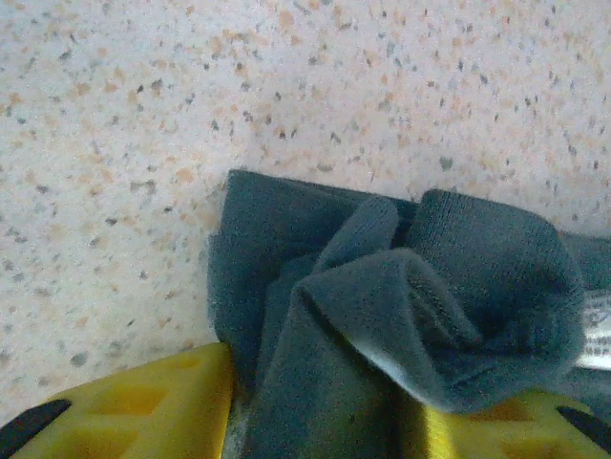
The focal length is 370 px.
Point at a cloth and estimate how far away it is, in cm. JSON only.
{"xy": [353, 298], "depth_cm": 6.8}
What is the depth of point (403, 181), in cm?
10.6
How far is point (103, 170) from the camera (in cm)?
8.8
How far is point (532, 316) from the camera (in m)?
0.08
